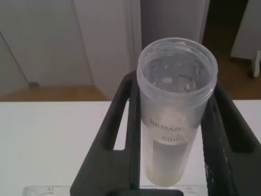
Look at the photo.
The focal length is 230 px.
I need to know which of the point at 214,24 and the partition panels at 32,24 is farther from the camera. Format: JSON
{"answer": "point at 214,24"}
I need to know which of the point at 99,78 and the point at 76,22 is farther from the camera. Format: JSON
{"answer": "point at 99,78"}
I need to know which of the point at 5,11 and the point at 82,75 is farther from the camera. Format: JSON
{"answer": "point at 82,75"}
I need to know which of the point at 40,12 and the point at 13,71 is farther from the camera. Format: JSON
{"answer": "point at 13,71"}
